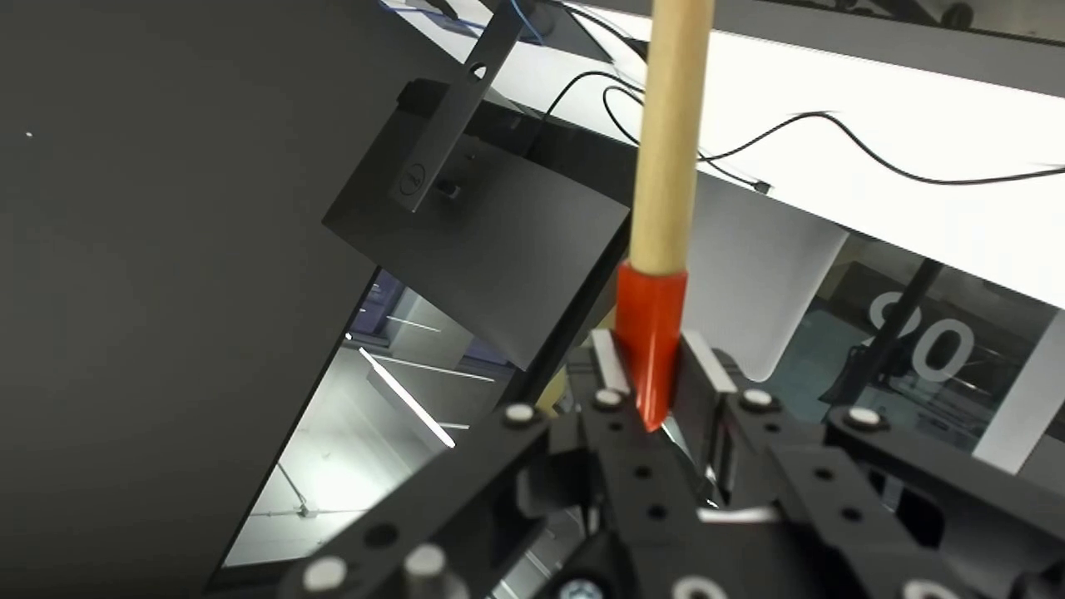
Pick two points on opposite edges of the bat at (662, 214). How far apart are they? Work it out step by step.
Physical span ~ 1.5 cm
Edge pixels: (632, 211), (691, 217)
Span in pixels = sqrt((691 - 632)**2 + (217 - 211)**2) = 59 px
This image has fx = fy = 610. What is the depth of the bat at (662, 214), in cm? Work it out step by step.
Distance from the camera = focal length * physical span / span in pixels = 610 * 1.5 / 59 = 15.5 cm
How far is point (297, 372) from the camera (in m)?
2.088
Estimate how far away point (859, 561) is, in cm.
7.8
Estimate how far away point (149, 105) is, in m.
1.422
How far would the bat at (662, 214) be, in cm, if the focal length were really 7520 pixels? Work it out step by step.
Distance from the camera = focal length * physical span / span in pixels = 7520 * 1.5 / 59 = 191.2 cm
